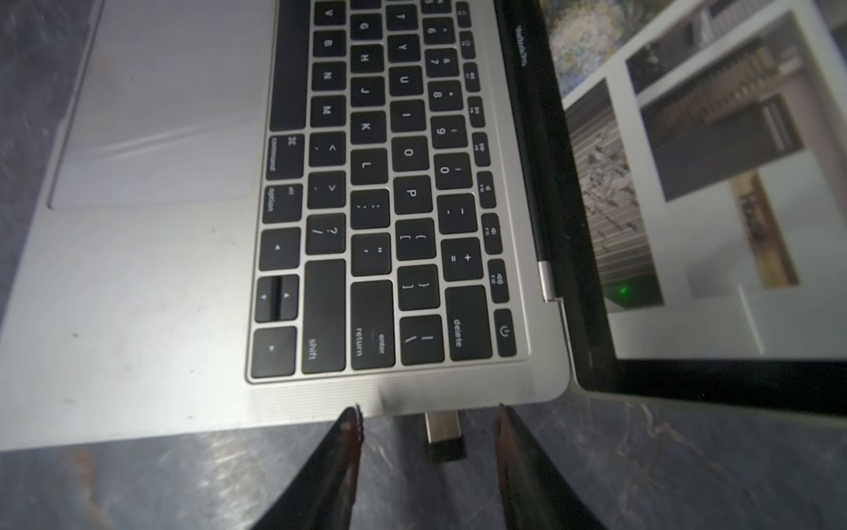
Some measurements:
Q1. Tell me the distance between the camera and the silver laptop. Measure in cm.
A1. 12.6 cm

